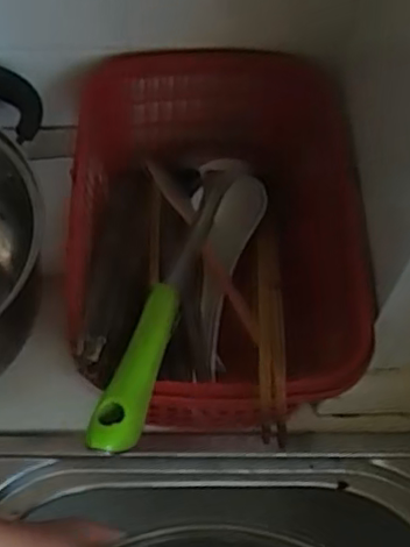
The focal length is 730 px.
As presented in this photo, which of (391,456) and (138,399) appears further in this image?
(391,456)

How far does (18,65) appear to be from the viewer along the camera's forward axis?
1.899 ft

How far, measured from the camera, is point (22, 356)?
53.2 cm

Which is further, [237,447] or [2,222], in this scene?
[2,222]

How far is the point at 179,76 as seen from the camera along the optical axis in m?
0.591

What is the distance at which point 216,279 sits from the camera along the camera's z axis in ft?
1.861

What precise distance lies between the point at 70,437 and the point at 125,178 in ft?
0.727

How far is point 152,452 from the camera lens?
0.514 metres

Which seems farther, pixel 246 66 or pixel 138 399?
pixel 246 66

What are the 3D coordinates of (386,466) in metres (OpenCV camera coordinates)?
(0.128, 0.137, 0.526)

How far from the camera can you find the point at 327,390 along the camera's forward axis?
1.403 feet

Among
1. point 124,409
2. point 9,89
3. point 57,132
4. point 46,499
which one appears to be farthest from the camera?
point 57,132

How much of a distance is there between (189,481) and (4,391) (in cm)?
15.2

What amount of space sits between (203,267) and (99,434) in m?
0.226

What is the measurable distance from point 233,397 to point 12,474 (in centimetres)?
18.7

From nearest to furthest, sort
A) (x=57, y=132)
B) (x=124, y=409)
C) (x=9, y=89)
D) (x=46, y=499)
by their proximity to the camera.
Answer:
(x=124, y=409)
(x=46, y=499)
(x=9, y=89)
(x=57, y=132)

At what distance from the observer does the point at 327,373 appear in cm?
43.2

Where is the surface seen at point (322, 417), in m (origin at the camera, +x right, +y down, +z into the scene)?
(0.085, 0.106, 0.542)

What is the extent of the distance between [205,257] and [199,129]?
113 millimetres

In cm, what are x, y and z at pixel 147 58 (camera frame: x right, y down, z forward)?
(-4.5, -16.0, 58.1)

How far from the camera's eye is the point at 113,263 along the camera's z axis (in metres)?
0.490

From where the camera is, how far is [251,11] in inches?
27.64

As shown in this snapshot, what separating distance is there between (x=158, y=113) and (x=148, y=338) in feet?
0.825
